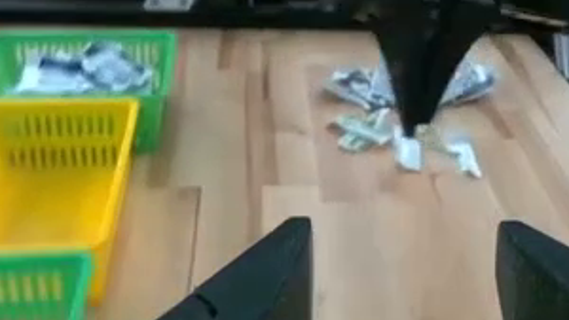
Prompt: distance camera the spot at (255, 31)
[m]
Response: About 0.685 metres

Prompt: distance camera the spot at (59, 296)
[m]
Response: About 0.339 metres

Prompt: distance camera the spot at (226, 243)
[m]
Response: About 0.420 metres

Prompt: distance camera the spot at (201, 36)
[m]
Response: About 0.668 metres

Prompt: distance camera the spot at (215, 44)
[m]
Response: About 0.656 metres

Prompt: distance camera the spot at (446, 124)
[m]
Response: About 0.542 metres

